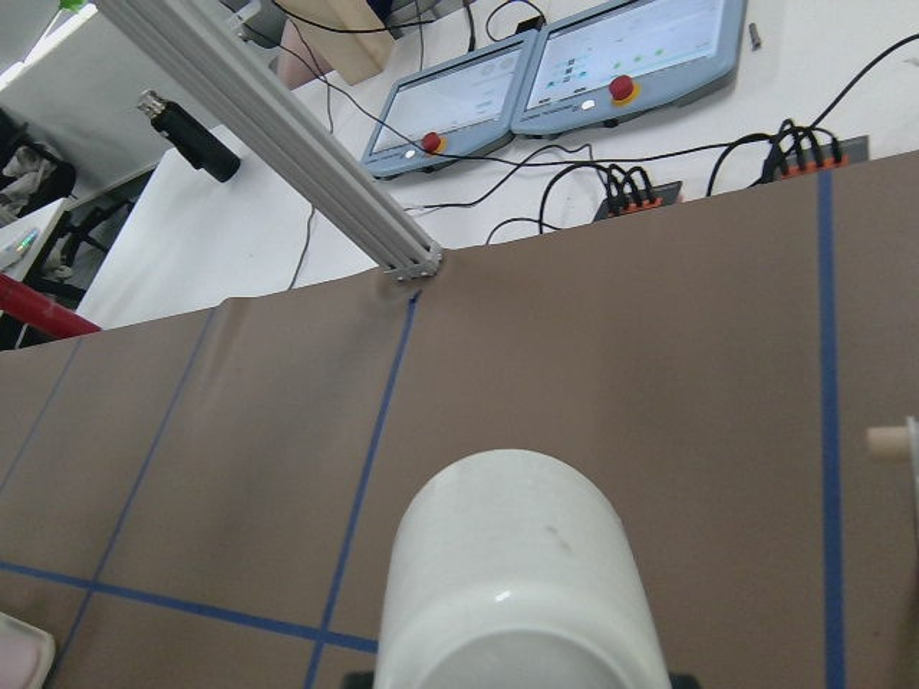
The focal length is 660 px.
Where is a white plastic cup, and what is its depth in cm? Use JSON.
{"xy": [514, 592], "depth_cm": 12.6}
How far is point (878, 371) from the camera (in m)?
0.430
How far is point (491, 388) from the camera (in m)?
0.606
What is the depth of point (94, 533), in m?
0.856
